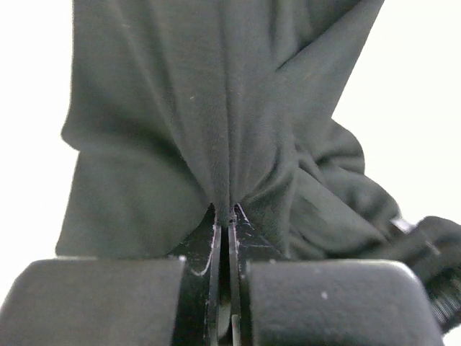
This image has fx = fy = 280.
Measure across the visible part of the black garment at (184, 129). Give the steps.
Actual size ≈ 16.9 cm
Edges: (63, 129), (344, 129)
Size in pixels = 344 - 63 = 281 px
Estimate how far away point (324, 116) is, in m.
0.172
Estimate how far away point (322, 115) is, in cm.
17.1
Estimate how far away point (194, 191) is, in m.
0.168
